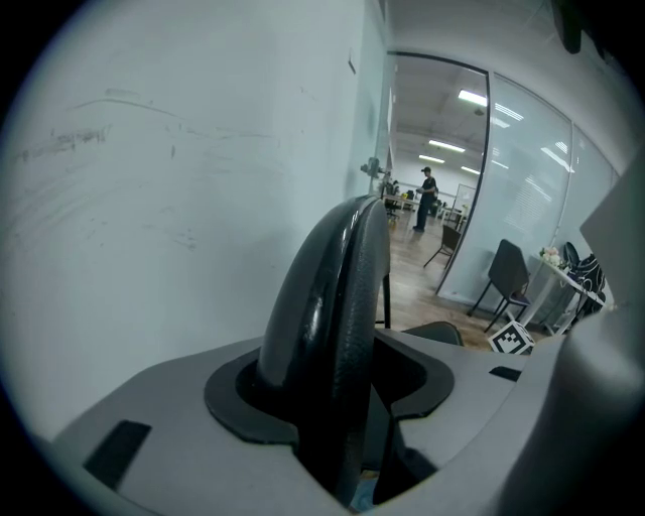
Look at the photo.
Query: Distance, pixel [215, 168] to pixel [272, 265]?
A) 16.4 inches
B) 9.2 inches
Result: B) 9.2 inches
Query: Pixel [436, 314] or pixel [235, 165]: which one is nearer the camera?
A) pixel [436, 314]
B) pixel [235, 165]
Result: B) pixel [235, 165]
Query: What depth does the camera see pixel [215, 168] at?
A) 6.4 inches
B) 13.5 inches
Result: A) 6.4 inches
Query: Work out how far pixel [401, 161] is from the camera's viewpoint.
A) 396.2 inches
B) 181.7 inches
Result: B) 181.7 inches
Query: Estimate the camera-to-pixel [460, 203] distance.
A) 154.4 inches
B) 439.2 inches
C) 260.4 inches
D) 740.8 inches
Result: A) 154.4 inches
